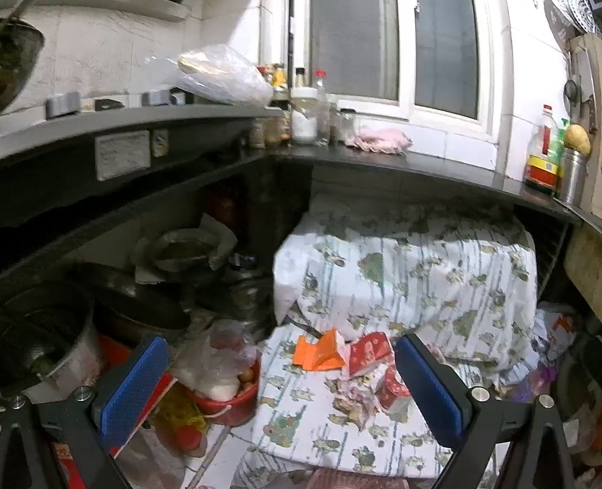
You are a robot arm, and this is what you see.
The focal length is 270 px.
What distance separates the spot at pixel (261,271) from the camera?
I'd estimate 66.1 centimeters.

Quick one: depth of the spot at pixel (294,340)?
Approximately 68.7 centimeters.

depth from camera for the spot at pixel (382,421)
It's about 48.0 centimeters away.

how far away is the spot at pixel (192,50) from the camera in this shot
About 77.9 centimeters.

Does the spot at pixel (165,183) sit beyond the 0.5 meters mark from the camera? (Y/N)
N

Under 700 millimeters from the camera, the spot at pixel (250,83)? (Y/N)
Y

